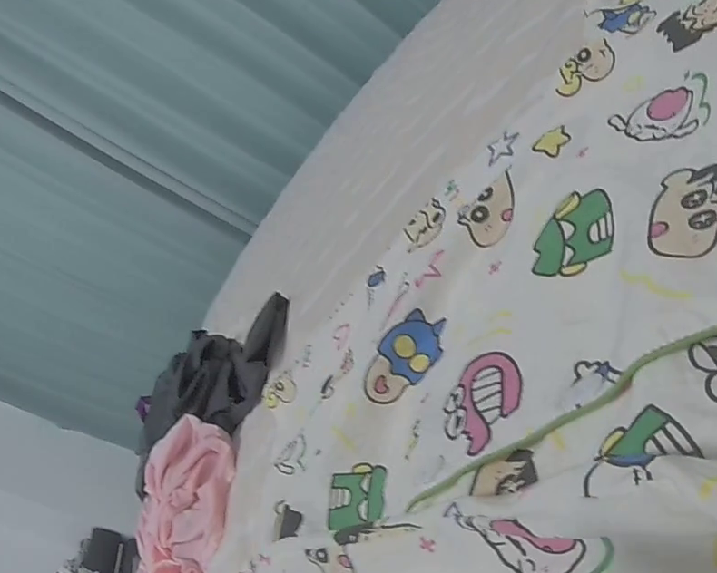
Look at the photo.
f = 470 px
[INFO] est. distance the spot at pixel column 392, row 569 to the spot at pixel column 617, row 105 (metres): 0.261
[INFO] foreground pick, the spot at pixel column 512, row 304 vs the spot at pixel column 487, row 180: spot at pixel column 512, row 304
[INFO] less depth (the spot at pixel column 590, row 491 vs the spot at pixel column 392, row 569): spot at pixel column 590, row 491
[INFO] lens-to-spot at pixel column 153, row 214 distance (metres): 1.771
